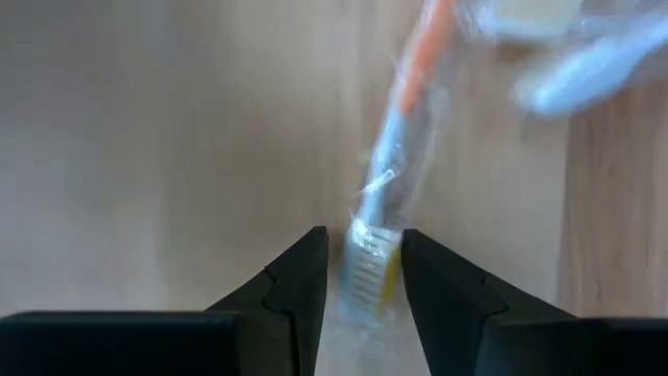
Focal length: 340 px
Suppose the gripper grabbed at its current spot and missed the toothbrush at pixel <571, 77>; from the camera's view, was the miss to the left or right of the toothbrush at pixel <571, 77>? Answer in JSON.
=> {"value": "left"}
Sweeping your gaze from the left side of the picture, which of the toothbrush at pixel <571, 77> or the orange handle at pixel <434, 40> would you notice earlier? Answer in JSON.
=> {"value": "the orange handle"}
